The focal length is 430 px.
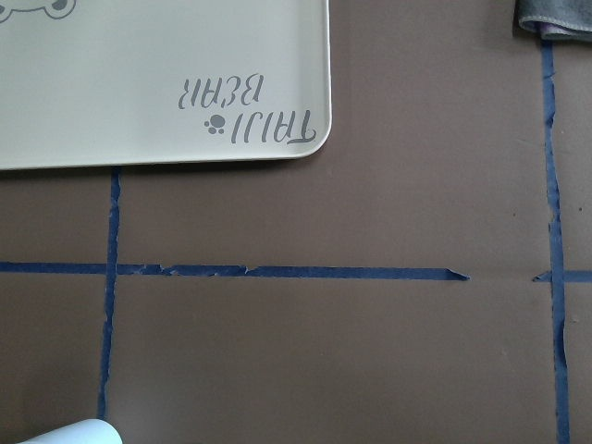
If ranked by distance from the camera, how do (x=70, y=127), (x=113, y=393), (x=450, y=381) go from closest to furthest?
(x=450, y=381)
(x=113, y=393)
(x=70, y=127)

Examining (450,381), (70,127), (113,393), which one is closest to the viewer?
(450,381)

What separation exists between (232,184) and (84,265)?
0.522 ft

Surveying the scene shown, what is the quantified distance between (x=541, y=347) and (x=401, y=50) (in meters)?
0.288

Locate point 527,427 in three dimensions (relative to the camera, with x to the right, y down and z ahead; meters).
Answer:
(0.191, 0.171, 0.352)

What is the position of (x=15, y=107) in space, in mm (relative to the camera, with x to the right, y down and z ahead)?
(-282, -113, 427)

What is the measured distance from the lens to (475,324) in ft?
1.197

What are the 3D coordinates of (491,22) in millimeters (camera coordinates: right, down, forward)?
(179, -182, 392)

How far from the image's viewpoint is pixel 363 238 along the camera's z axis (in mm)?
382

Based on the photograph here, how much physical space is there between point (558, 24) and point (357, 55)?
176 mm

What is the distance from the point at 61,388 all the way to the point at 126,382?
63 millimetres

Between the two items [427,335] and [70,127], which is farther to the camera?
[70,127]

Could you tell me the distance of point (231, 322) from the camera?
38.4 cm

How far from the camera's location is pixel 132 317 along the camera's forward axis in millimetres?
393

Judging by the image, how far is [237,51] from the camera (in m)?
0.411

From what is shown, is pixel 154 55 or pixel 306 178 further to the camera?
pixel 154 55

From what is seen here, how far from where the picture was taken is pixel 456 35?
394 millimetres

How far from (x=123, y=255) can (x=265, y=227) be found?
0.137 meters

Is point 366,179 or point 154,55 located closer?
point 366,179

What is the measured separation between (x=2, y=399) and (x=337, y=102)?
1.368ft

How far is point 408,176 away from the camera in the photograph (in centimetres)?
38.4

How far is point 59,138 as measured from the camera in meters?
0.417

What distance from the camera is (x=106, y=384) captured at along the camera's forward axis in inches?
15.28
